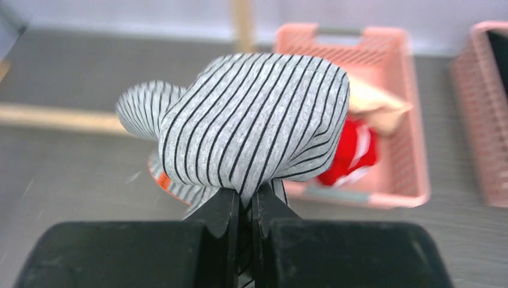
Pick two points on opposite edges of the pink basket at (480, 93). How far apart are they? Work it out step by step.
Actual size ≈ 25.4 cm
Edge pixels: (479, 23), (479, 183)
Apparent size = 183 − 23 = 160 px
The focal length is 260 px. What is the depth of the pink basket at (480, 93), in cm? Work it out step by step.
Distance from the camera = focal length × actual size / apparent size = 260 × 25.4 / 160 = 41.3 cm
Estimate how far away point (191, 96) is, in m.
0.126
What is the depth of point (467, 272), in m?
0.337
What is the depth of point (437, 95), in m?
0.460
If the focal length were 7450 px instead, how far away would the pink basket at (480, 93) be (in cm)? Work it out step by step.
Distance from the camera = focal length × actual size / apparent size = 7450 × 25.4 / 160 = 1182.7 cm
